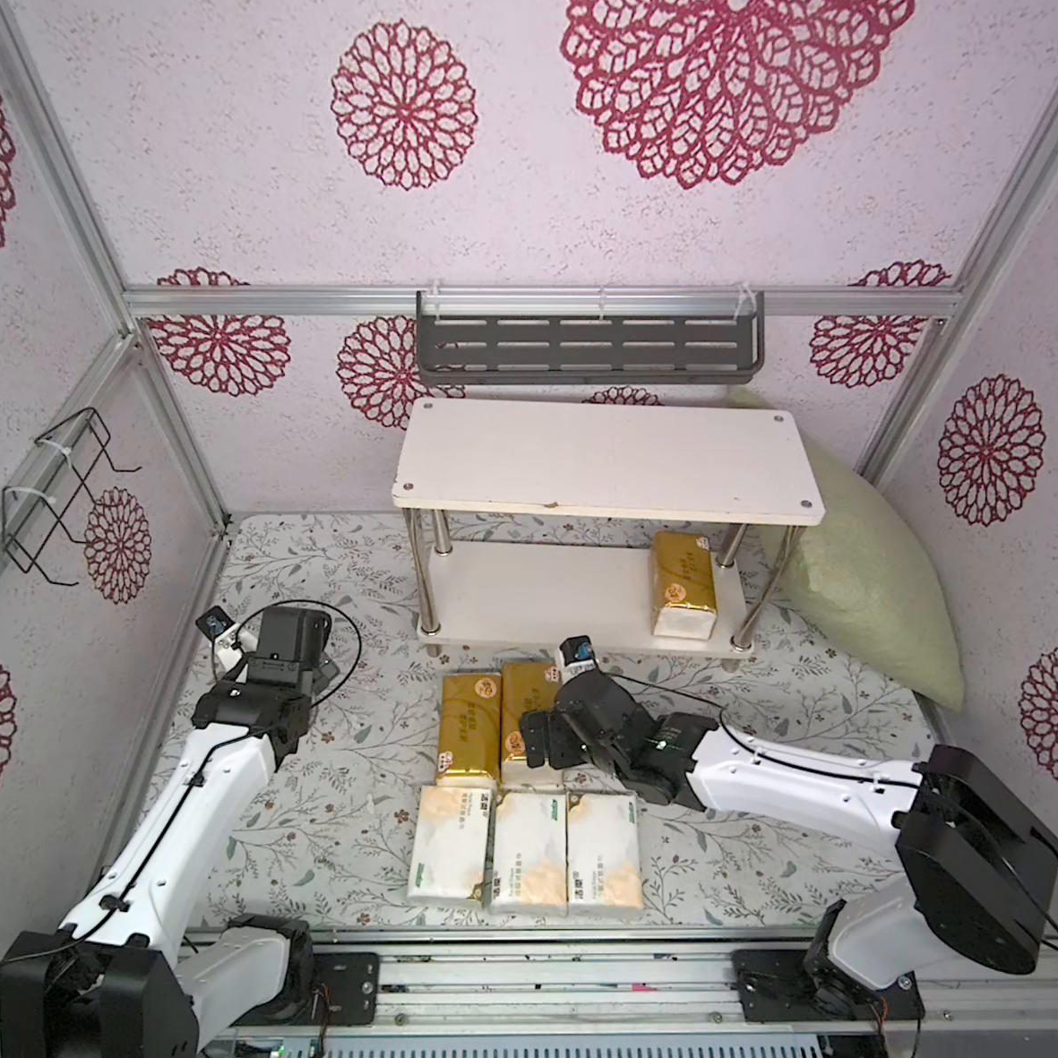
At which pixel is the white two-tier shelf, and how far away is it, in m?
(749, 462), 0.813 m
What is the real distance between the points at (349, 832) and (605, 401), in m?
0.77
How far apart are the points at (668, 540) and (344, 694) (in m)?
0.54
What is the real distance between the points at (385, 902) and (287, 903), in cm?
12.1
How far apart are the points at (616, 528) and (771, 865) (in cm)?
61.0
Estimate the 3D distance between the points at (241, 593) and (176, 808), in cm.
69.3
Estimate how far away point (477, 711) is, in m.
0.90
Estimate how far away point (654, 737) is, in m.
0.65
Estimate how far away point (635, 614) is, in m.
1.02
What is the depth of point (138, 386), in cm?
102.7
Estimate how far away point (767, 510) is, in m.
0.76
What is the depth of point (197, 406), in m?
1.10
